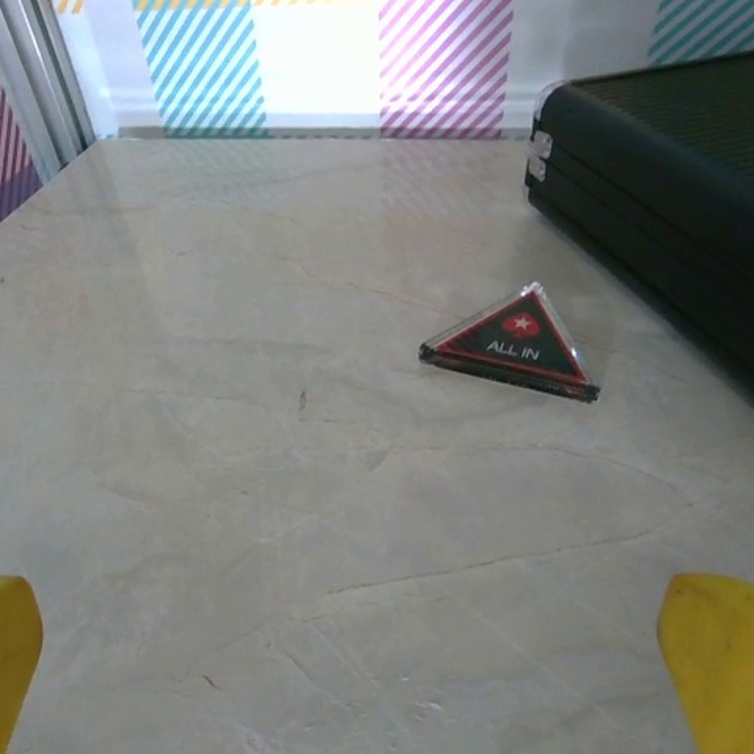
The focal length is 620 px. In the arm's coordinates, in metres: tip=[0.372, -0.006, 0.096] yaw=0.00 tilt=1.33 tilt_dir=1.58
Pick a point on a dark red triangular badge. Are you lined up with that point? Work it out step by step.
Dark red triangular badge: pixel (516, 344)
Where the gripper would land if lowered straight down: below the image
Offset right in the image: about 0.068 m
Offset up in the image: about 0.149 m
Image right, in the arm's axes = (cos(yaw), sin(yaw)) = (cos(0.00), sin(0.00)) = (1.000, 0.000)
Image up, in the arm's axes = (-sin(yaw), cos(yaw)) = (0.000, 1.000)
Move = offset right * image right + offset up * image up = 0.068 * (1.000, 0.000) + 0.149 * (0.000, 1.000) = (0.068, 0.149) m
New position = tip + move = (0.372, -0.006) + (0.068, 0.149) = (0.440, 0.143) m
Distance to move = sqrt(0.068^2 + 0.149^2) = 0.164 m
Lined up (within 0.02 m)? 0.164 >= 0.02, so no
